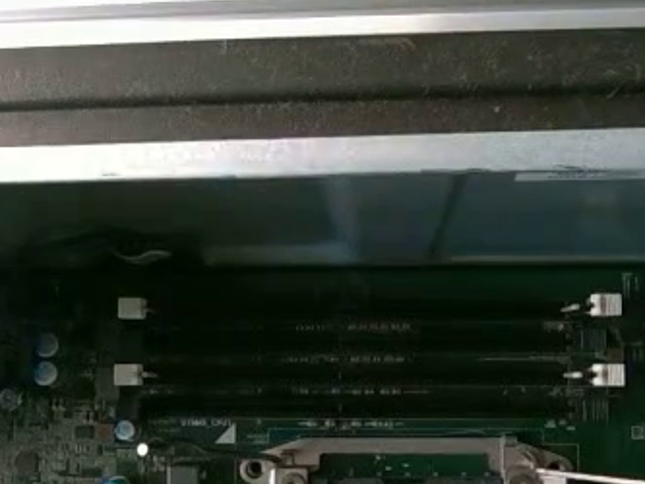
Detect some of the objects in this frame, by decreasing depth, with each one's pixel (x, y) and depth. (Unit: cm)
black RAM slot: [190, 304], 25.0 cm
black RAM slot: [225, 335], 24.8 cm
blue silver capacitor: [45, 374], 24.7 cm
black RAM slot: [239, 401], 24.6 cm
black RAM slot: [396, 366], 24.3 cm

